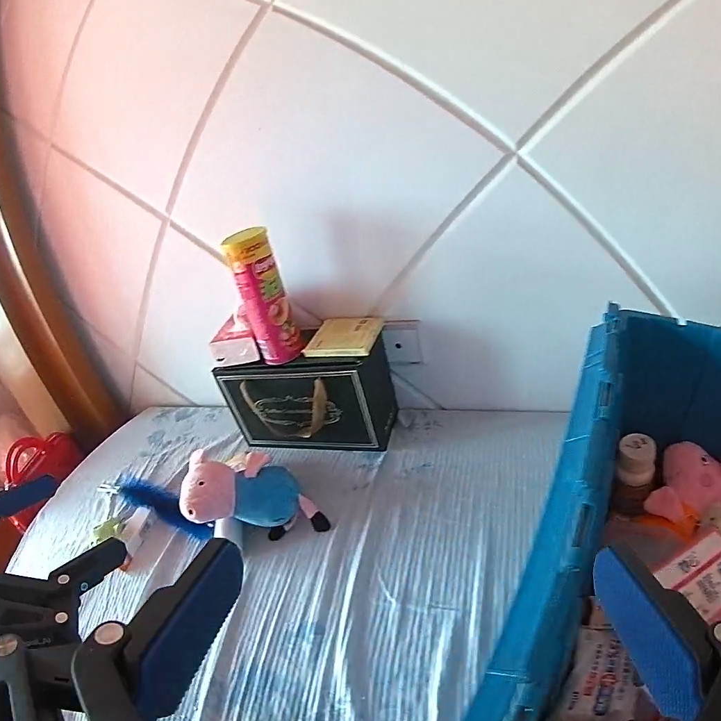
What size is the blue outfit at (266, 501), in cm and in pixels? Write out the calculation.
Real size ≈ 9.0 cm
Edge pixels: (265, 527), (268, 465)
Apparent size = √((268 - 265)² + (527 - 465)²) = 62 px
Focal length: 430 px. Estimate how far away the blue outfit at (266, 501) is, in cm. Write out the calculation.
Depth = focal length · real size / apparent size = 430 · 9.0 / 62 = 62.4 cm
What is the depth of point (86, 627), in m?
0.50
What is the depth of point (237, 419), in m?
0.74
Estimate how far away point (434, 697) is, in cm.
41.1
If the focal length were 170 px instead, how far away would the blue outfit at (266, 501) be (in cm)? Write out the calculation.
Depth = focal length · real size / apparent size = 170 · 9.0 / 62 = 24.7 cm
